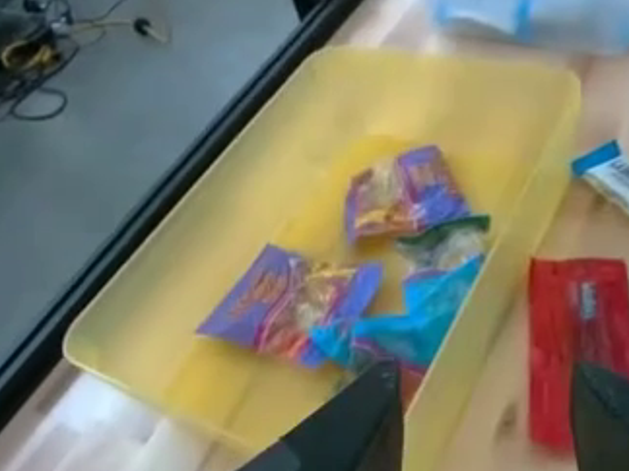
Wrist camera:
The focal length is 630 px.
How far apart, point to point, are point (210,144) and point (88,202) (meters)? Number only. 1.716
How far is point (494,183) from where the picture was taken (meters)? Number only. 0.385
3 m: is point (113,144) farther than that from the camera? nope
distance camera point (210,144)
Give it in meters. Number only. 0.488
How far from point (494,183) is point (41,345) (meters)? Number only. 0.293
